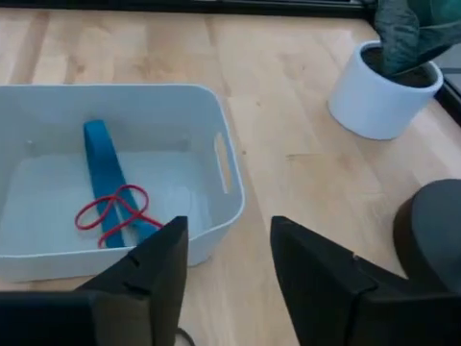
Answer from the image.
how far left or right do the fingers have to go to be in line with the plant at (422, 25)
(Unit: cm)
18.9 centimetres right.
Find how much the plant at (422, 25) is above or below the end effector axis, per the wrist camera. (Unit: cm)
8.4 centimetres up.
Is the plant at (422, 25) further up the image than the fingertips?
Yes.
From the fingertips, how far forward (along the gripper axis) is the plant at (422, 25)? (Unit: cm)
20.8 centimetres.
